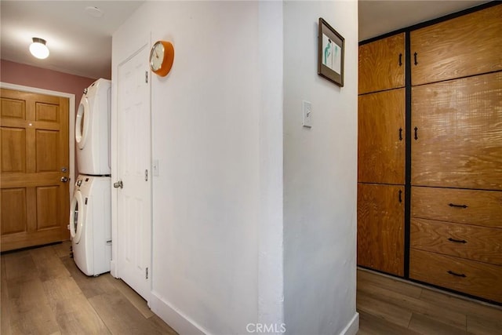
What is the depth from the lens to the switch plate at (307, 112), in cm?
111.1
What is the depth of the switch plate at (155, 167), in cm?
175.1
